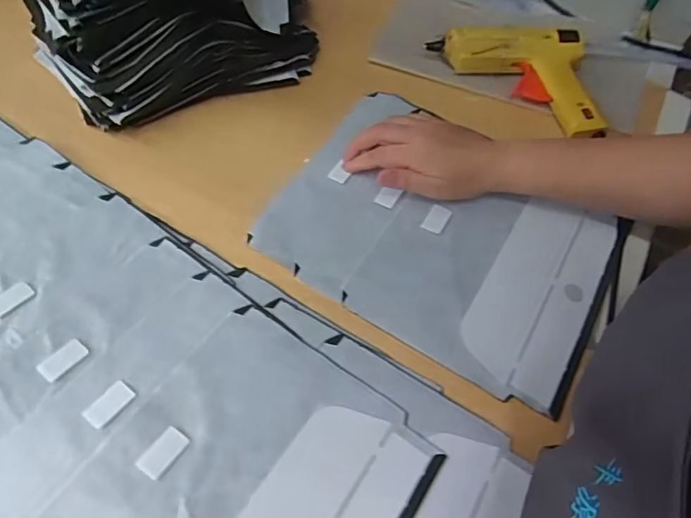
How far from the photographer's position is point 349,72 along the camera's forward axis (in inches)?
23.89

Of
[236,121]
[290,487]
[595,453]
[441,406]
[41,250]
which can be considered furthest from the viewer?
[236,121]

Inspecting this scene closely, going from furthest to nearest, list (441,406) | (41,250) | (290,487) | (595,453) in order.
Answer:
(41,250) → (441,406) → (290,487) → (595,453)

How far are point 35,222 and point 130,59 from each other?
0.182m

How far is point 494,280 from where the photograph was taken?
0.452 m

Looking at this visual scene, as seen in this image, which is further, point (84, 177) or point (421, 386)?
point (84, 177)

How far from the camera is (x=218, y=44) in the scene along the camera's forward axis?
0.524m

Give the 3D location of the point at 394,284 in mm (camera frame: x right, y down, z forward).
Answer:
(43, 23, 445)

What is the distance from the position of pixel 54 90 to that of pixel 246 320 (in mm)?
355

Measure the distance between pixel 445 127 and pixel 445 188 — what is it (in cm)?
6.4

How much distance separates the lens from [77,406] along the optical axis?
355mm

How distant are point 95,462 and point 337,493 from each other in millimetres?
164

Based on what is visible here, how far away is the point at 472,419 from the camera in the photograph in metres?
0.385

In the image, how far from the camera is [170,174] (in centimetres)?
48.7

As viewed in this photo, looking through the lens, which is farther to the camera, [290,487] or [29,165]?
[29,165]

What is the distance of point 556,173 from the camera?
1.503 feet

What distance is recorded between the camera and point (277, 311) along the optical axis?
1.380 ft

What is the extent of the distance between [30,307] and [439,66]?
0.492 m

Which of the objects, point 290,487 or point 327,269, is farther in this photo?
point 327,269

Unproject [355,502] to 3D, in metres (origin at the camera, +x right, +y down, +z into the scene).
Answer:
(0.007, 0.167, 0.345)

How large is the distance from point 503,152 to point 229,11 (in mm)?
336

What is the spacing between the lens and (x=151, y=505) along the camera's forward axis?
0.325 metres

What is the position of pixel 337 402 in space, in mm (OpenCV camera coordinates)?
(-6, 109, 380)
